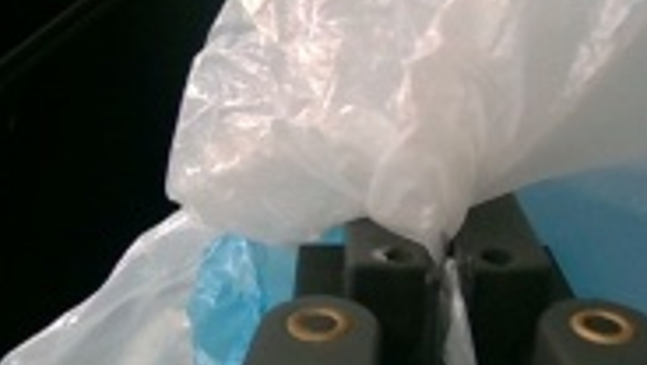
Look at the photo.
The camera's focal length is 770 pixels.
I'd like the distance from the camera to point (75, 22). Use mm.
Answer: 1126 mm.
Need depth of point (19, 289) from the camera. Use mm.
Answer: 1175 mm.
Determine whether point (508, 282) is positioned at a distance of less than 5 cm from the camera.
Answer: No.
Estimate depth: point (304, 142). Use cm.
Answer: 11.3 cm.
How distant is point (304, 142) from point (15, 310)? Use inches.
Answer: 46.3 in.
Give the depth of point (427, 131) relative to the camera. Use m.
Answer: 0.101 m.
